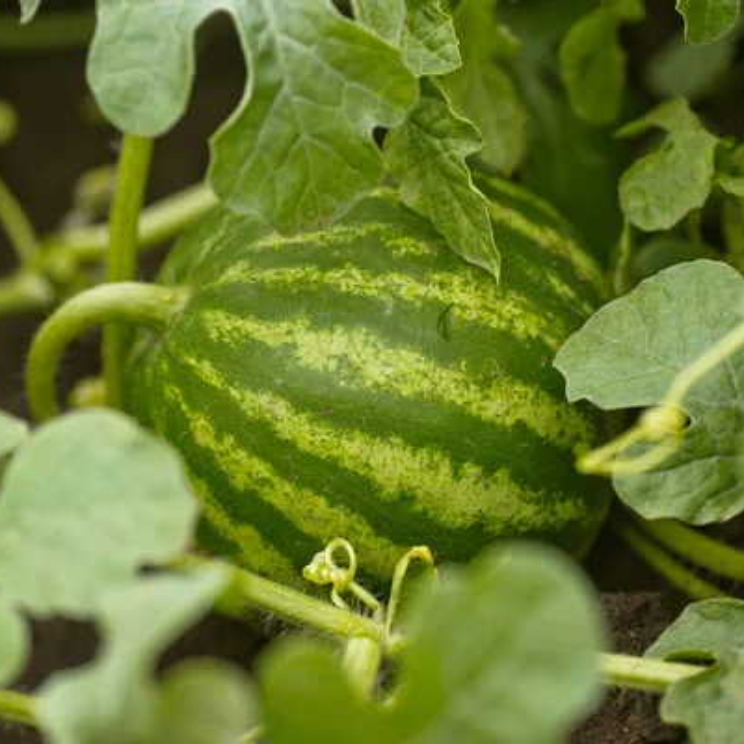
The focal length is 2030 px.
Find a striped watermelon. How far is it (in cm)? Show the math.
Location: (376, 385)
Opposite edges: (131, 385), (599, 419)
Apparent size = √((599 - 131)² + (419 - 385)²) = 469 px
Actual size ≈ 15.7 cm
Depth = focal length · actual size / apparent size = 2030 · 15.7 / 469 = 68.0 cm
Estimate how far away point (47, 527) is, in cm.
53.1
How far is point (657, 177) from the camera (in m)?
0.71
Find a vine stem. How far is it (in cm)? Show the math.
Location: (125, 248)
Opposite edges: (108, 404), (136, 134)
Apparent size = √((136 - 108)² + (404 - 134)²) = 271 px
Actual size ≈ 10.0 cm
Depth = focal length · actual size / apparent size = 2030 · 10.0 / 271 = 74.9 cm
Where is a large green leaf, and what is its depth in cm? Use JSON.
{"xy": [8, 544], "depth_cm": 53.6}
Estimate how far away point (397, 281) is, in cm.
68.2
